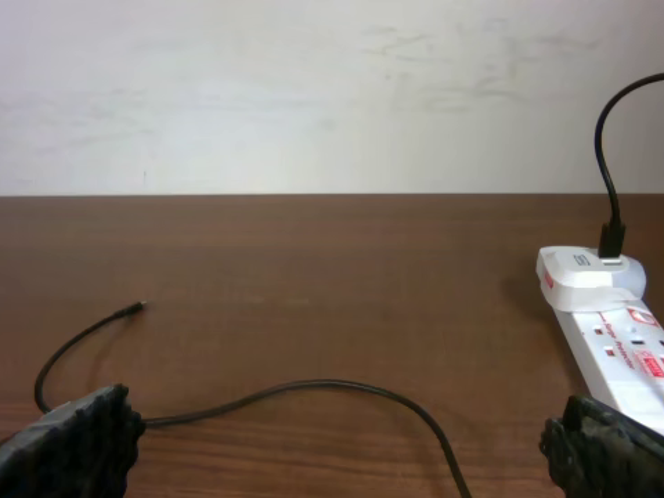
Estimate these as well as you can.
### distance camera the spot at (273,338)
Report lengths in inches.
~14.7 in

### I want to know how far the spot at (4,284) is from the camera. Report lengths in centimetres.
~47.8 cm

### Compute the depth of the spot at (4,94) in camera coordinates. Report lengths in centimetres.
~61.4 cm

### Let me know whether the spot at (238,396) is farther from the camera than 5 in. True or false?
true

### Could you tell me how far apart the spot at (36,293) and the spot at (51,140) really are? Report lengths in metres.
~0.285 m

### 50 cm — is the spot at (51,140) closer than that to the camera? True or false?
false

